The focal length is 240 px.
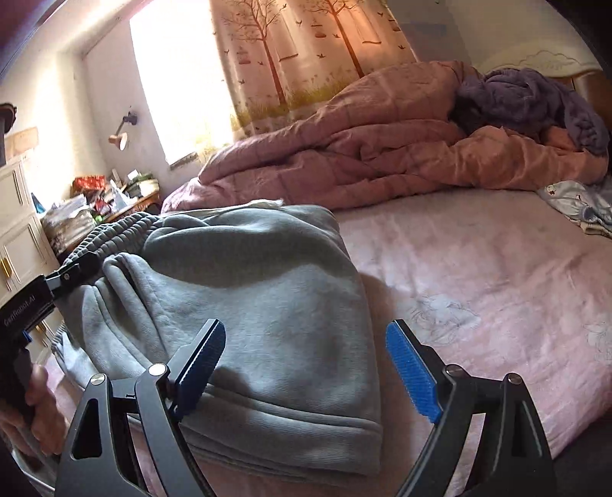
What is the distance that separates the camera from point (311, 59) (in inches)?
37.62

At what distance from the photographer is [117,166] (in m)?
1.36

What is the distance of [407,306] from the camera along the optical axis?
20.5 cm

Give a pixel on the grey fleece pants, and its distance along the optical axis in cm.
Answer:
(260, 291), 15.4 cm

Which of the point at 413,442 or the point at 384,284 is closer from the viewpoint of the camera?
the point at 413,442

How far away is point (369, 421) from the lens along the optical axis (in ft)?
0.30

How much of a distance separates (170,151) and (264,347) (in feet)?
5.65

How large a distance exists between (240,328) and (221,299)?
2.9 centimetres

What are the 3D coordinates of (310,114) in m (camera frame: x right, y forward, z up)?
(0.021, 1.169, 0.818)

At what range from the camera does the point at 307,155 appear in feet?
1.59

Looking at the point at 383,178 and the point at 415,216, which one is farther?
the point at 383,178

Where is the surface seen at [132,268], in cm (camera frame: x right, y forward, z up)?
(-13.3, 14.4, -0.9)

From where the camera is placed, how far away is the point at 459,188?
0.41m

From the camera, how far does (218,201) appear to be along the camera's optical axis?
0.55m

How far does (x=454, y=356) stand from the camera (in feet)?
0.46

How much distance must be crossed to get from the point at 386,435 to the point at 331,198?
0.44 m

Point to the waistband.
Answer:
(114,233)

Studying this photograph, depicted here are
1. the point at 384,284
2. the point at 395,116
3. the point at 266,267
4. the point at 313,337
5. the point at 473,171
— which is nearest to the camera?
the point at 313,337

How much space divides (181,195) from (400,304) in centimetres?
74.1
